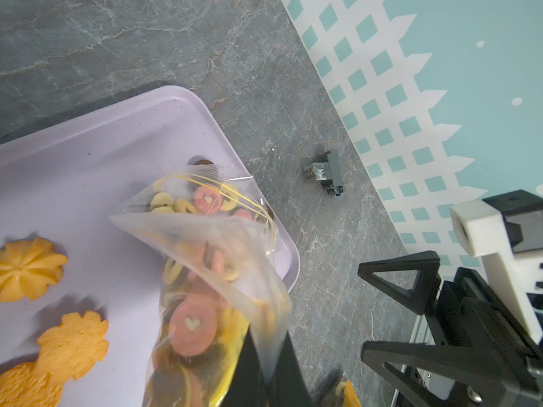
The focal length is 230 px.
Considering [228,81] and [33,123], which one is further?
[228,81]

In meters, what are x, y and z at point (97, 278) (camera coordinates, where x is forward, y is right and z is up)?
(0.189, -0.147, -0.059)

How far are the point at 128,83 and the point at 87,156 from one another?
8.7 cm

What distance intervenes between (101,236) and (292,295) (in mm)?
231

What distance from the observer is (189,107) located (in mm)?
265

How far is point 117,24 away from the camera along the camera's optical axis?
0.236m

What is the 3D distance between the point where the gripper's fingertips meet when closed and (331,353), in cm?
30.0

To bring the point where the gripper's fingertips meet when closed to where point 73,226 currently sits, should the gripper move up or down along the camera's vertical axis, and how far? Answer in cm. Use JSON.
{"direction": "up", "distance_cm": 3.0}

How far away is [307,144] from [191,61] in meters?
0.209

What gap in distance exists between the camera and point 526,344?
0.520 ft

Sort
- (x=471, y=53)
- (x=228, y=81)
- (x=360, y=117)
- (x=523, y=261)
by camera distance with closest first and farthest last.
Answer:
(x=523, y=261)
(x=228, y=81)
(x=471, y=53)
(x=360, y=117)

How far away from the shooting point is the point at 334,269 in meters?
0.373

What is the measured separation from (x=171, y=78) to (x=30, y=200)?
0.586ft

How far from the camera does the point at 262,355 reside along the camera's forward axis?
7.1cm

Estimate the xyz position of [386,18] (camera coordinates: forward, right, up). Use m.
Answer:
(0.374, 0.189, 0.287)

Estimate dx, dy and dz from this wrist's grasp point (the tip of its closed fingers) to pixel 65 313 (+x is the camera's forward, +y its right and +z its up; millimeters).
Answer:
(74, -155, -31)

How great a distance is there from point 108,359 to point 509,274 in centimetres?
30.8

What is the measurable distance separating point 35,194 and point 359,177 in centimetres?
46.7

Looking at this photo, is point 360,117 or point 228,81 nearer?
point 228,81

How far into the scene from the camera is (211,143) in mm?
276

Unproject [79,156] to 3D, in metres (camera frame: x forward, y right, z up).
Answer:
(0.195, -0.171, 0.039)

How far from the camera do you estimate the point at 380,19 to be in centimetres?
37.9

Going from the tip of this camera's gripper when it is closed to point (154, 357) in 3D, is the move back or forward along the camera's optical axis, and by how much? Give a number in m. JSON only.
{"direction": "forward", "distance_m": 0.023}

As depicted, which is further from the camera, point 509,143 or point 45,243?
point 509,143

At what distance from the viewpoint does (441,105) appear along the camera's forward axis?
1.275 feet

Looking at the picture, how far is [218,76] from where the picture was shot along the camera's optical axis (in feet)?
0.991

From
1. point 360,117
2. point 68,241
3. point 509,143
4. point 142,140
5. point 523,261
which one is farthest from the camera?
point 360,117
